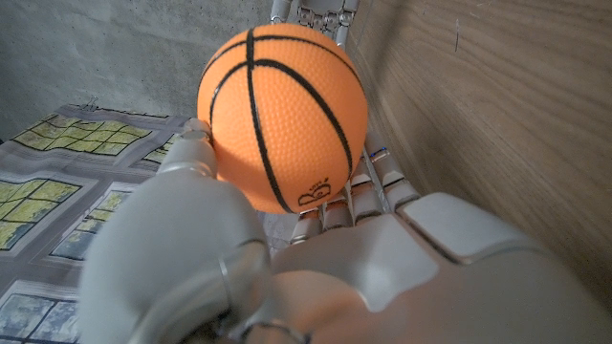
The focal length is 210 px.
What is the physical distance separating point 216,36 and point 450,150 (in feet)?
2.707

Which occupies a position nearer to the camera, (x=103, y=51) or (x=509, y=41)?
(x=509, y=41)

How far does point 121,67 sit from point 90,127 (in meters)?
0.291

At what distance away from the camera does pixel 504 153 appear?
0.168 m

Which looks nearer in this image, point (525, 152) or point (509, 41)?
point (525, 152)

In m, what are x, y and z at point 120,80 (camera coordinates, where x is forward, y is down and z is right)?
(0.861, -0.360, -0.730)

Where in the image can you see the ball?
[283,114]

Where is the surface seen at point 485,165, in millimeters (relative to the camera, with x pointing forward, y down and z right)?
(182, -9, 157)

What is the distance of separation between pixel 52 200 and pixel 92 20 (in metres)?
0.627

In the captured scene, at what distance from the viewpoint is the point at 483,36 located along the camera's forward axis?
8.02 inches

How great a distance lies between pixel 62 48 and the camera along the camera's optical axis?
0.792 meters

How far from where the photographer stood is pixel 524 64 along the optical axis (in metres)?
0.164

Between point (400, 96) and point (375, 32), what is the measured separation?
0.225 meters

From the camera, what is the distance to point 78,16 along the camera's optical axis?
0.730 metres

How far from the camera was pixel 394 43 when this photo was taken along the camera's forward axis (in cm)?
37.4

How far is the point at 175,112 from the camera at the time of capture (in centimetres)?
93.9

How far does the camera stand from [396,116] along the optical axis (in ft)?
1.085
